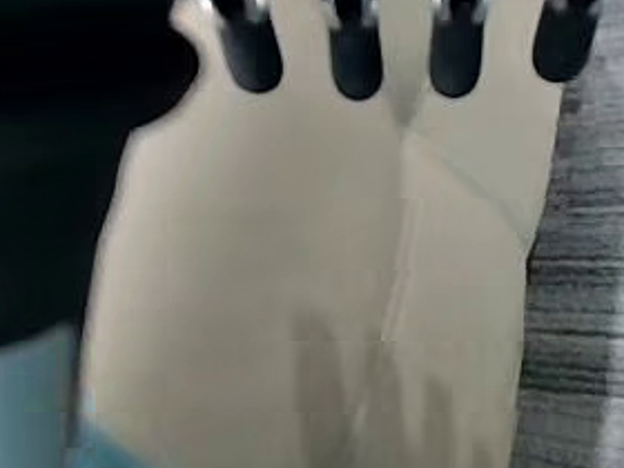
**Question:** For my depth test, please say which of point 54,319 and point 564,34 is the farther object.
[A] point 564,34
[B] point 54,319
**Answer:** A

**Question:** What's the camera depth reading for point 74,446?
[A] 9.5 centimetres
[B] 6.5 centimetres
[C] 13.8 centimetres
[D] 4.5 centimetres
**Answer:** A

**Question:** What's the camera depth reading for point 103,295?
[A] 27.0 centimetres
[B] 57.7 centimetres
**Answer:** A

